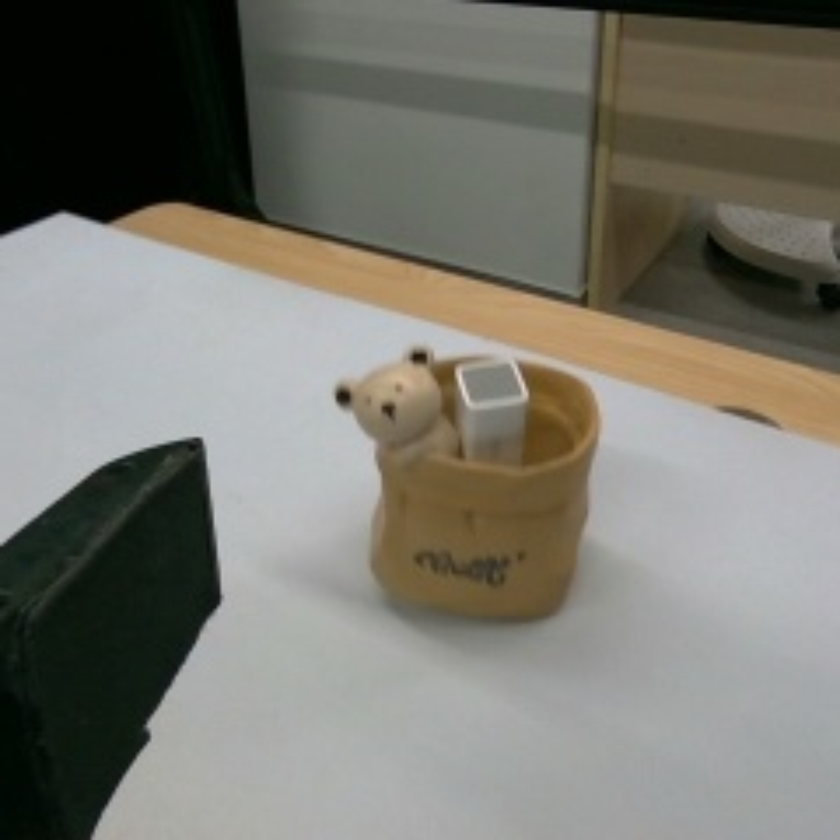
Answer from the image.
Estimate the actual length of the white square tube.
33 mm.
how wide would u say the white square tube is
22 mm.
